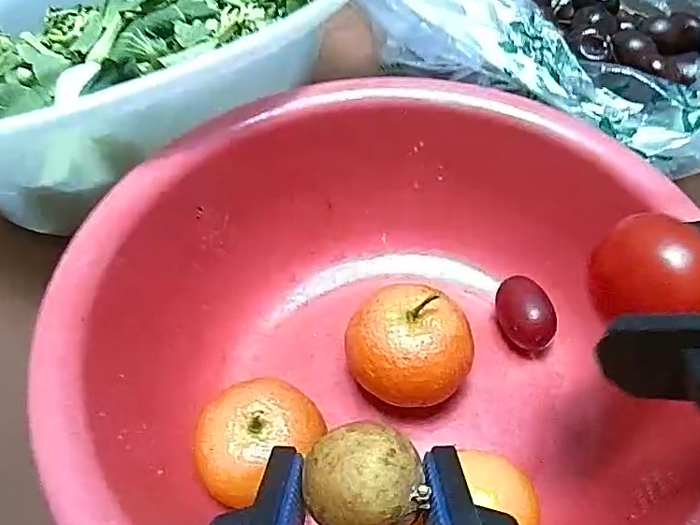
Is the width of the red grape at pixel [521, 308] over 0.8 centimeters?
Yes

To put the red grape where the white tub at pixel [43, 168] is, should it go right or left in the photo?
left

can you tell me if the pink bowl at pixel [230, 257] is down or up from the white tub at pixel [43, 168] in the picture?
down

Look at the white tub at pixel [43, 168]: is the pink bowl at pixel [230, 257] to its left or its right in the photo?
right

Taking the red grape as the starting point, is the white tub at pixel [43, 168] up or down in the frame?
up

